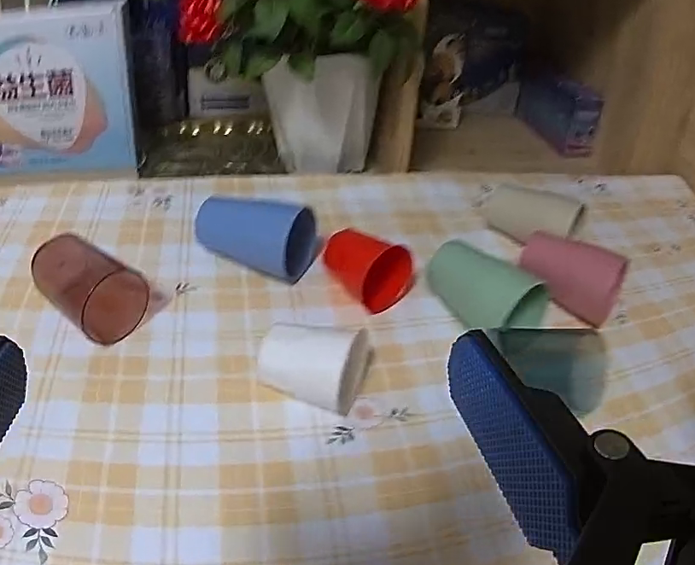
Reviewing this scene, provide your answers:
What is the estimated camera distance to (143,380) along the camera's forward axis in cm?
38.6

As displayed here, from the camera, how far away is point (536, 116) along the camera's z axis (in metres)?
0.91

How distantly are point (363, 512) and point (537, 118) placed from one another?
2.674ft

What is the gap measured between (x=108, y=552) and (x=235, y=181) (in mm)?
473

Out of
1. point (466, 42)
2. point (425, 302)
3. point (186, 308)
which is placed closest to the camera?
point (186, 308)

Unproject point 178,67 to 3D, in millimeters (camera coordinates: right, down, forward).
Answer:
(-264, -341, 757)

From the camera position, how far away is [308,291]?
49.6cm

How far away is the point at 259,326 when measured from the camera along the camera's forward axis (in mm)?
450

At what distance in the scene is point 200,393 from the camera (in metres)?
0.39

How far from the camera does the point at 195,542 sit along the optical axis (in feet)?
0.96

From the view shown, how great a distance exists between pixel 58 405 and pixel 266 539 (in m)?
0.18

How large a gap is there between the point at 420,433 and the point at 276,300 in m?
0.18

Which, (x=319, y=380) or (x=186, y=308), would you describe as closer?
(x=319, y=380)

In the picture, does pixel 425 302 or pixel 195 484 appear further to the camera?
pixel 425 302

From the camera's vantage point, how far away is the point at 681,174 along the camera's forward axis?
2.581 ft

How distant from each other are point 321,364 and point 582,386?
197 millimetres

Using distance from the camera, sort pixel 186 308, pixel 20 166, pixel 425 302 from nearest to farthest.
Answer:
pixel 186 308, pixel 425 302, pixel 20 166

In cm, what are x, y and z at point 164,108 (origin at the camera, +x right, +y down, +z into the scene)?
(-29.4, -28.0, 78.1)

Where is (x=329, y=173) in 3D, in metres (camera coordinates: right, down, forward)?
(-0.022, -0.146, 0.699)

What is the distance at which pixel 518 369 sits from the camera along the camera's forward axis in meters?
0.37

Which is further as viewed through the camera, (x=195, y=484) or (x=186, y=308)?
(x=186, y=308)

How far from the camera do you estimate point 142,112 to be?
76.2 centimetres

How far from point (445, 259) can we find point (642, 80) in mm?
529
